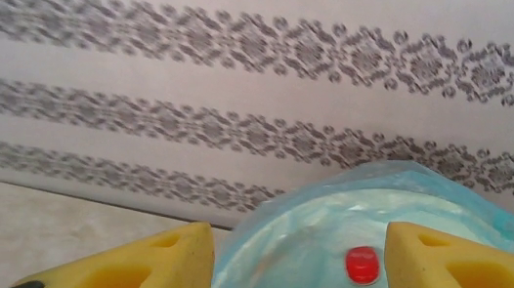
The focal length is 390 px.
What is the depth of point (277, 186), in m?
0.542
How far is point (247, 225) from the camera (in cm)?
28.0
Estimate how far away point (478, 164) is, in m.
0.448
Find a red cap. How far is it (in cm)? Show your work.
Position in the image: (362, 265)
Edges: (362, 246), (362, 284)
Size in pixels = 284 - 246 = 38 px
Actual size ~ 3.1 cm
Depth = focal length * actual size / size in pixels = 390 * 3.1 / 38 = 31.8 cm
